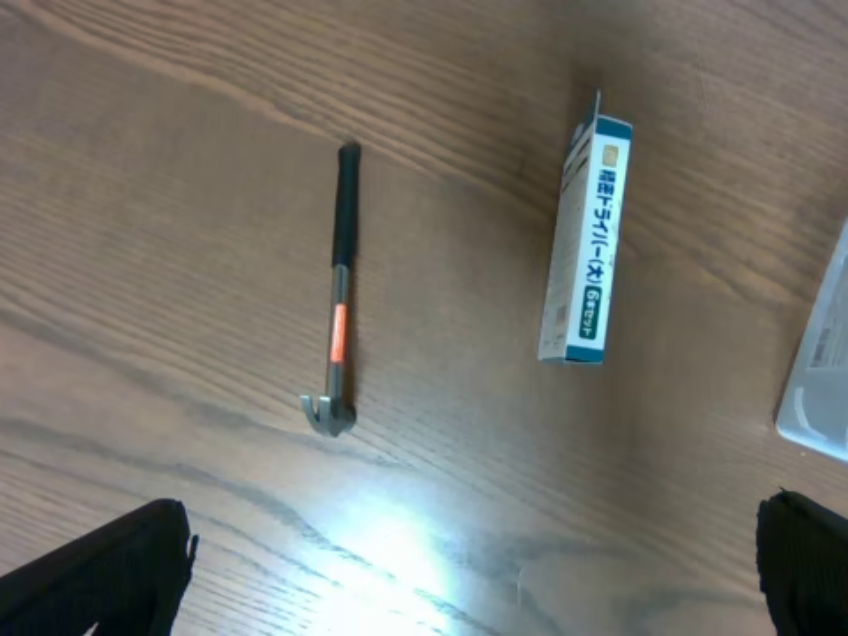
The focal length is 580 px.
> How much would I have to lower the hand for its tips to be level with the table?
0.277m
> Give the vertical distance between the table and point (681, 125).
0.000m
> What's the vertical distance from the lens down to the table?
0.375m
